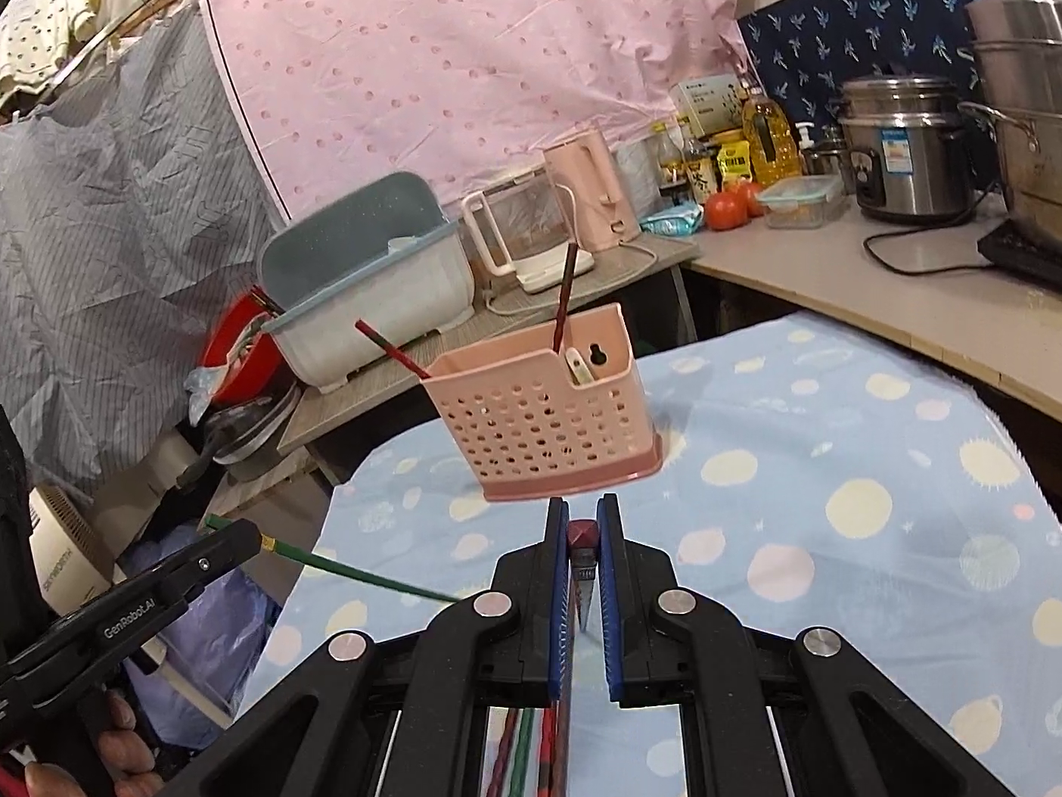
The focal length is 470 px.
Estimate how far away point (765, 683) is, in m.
0.064
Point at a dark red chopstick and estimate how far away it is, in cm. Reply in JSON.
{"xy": [367, 330], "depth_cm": 37.6}
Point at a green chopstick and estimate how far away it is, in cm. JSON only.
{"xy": [518, 770], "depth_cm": 21.4}
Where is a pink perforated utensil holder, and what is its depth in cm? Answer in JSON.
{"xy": [535, 436], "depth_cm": 41.2}
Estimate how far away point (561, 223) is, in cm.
106.5
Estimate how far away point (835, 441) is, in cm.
36.2
